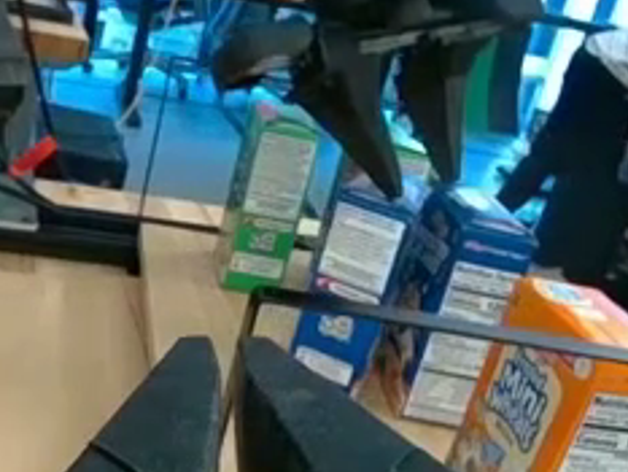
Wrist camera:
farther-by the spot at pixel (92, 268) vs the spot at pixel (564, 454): 32.0 cm.
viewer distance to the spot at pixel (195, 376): 9.2 cm.
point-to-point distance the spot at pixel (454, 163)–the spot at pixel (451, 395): 12.9 cm.
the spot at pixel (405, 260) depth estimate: 52.4 cm.
